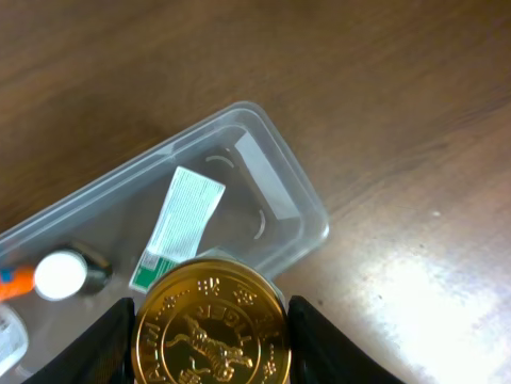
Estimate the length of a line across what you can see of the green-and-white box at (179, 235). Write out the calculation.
True size: about 4.4 cm
Opposite edges: (154, 226), (198, 243)
Size in the image = sqrt((198 - 154)^2 + (243 - 226)^2) = 47 px
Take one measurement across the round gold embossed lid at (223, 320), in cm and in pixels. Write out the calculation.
True size: about 3.7 cm
Opposite edges: (137, 320), (285, 320)
Size in the image = 285 - 137 = 148 px
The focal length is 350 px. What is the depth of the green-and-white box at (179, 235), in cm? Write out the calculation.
Distance from the camera = focal length * true size / size in the image = 350 * 4.4 / 47 = 32.8 cm
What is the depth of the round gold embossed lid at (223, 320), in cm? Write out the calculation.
Distance from the camera = focal length * true size / size in the image = 350 * 3.7 / 148 = 8.8 cm
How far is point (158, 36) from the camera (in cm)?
38.0
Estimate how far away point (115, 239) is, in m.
0.348
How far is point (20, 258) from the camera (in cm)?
32.0
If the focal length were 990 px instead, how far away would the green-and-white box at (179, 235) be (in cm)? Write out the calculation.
Distance from the camera = focal length * true size / size in the image = 990 * 4.4 / 47 = 92.7 cm
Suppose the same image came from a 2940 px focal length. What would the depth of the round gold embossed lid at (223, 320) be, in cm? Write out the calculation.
Distance from the camera = focal length * true size / size in the image = 2940 * 3.7 / 148 = 73.5 cm
